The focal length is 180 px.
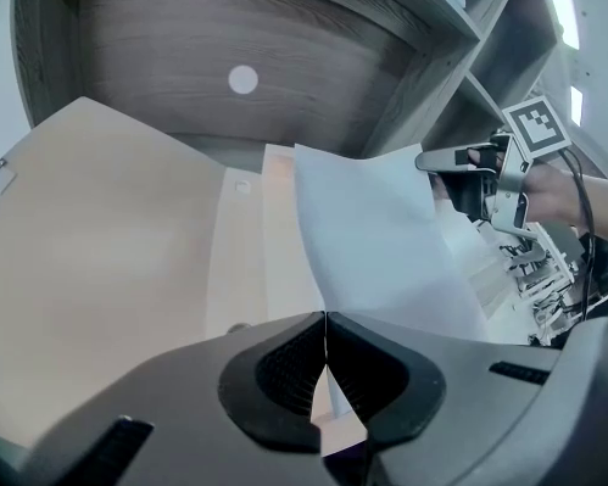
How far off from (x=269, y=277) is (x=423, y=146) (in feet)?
1.791

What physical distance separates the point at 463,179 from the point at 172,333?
1.158 feet

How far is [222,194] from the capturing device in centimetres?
22.7

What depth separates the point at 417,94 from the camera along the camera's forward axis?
239 mm

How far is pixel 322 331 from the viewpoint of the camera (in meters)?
0.105

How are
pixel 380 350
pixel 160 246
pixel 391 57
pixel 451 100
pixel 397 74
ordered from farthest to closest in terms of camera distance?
pixel 451 100 → pixel 397 74 → pixel 391 57 → pixel 160 246 → pixel 380 350

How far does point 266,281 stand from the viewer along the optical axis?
187 millimetres

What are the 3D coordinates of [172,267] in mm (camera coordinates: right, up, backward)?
(-114, -23, -146)

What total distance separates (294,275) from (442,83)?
0.382m

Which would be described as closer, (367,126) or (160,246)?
(160,246)

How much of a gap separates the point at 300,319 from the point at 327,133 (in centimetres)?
38.7

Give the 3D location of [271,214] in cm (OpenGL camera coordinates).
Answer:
(-4.3, 3.6, -23.8)

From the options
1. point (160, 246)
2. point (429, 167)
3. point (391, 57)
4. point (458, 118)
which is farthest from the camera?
point (458, 118)

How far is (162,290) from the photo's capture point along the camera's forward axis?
5.16 inches

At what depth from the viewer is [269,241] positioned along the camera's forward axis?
0.707ft

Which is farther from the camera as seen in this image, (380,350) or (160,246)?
(160,246)

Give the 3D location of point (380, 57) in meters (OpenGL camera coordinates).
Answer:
(0.137, 0.347, -0.226)

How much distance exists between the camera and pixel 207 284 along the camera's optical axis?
160 millimetres

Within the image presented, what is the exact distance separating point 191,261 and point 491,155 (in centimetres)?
32.9

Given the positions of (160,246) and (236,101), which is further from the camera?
(236,101)

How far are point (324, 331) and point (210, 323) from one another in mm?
98

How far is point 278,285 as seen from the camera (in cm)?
19.0

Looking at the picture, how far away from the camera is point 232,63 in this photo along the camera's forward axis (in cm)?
21.1
